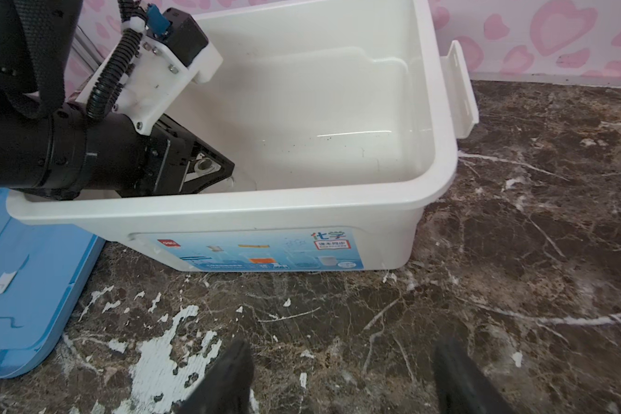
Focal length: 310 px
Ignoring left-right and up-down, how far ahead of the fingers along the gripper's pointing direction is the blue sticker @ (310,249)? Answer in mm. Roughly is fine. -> 154
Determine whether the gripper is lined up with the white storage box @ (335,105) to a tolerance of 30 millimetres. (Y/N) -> Y
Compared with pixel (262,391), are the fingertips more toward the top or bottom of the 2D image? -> top
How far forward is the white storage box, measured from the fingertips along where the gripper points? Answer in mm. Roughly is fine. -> 333
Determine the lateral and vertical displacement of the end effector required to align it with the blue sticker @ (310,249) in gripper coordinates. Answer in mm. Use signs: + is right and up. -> (-23, -87)
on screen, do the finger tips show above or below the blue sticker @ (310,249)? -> below
